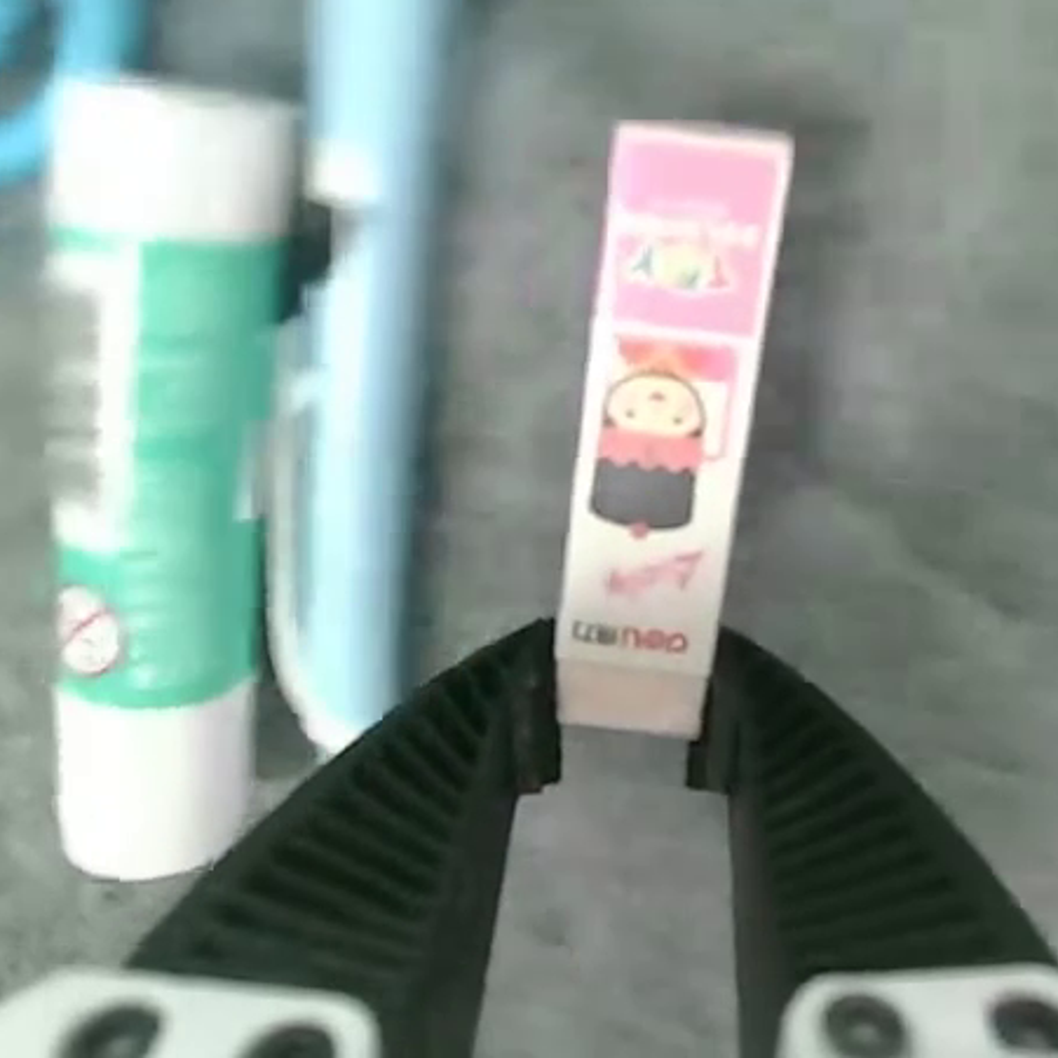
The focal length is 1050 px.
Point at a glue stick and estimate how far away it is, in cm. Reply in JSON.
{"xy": [172, 179], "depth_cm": 9.7}
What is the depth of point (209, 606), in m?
0.112
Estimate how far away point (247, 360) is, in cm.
10.7
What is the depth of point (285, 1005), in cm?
7.2
